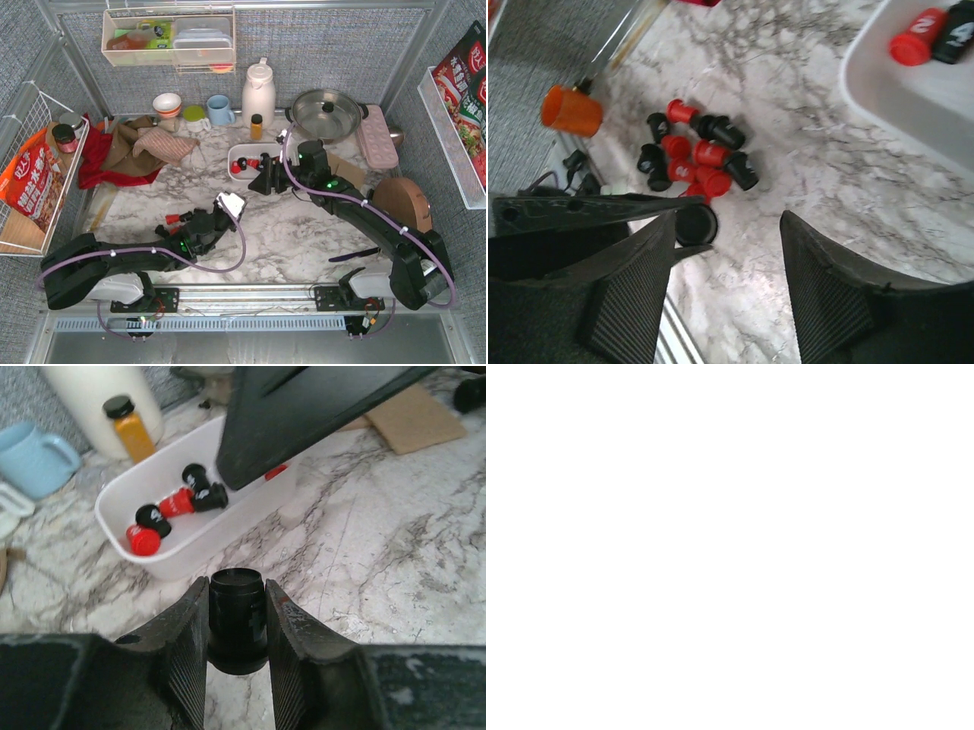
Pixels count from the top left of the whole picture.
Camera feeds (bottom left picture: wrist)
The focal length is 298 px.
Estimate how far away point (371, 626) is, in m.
0.280
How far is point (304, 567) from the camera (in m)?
0.330
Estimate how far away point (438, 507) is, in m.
0.343
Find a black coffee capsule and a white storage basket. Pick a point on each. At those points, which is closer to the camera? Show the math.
Black coffee capsule: pixel (237, 620), depth ~ 13.0 cm
White storage basket: pixel (182, 548), depth ~ 29.5 cm
Comparison: 13.0 < 29.5
Answer: black coffee capsule
